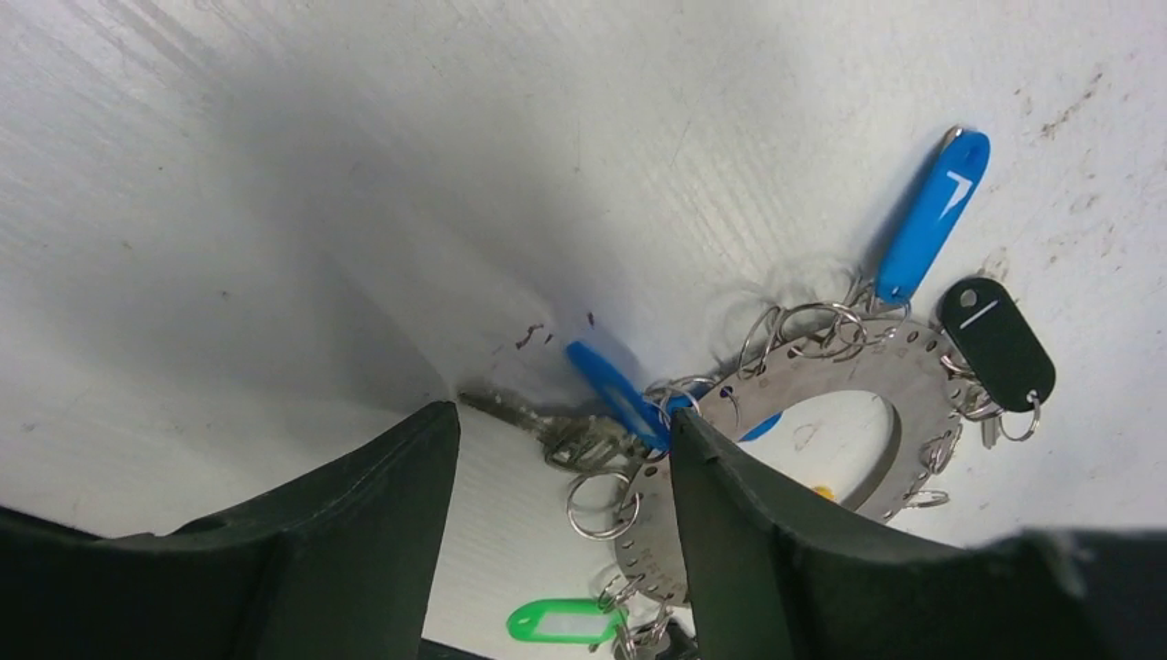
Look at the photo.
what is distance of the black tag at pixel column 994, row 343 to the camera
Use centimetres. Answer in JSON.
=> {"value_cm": 18.9}
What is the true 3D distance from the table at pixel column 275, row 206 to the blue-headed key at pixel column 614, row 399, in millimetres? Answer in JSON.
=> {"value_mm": 94}
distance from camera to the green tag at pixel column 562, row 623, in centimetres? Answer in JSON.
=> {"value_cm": 22.7}
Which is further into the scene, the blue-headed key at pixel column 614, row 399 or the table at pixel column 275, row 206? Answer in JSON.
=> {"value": "blue-headed key"}
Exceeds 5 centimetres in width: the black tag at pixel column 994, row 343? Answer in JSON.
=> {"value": false}
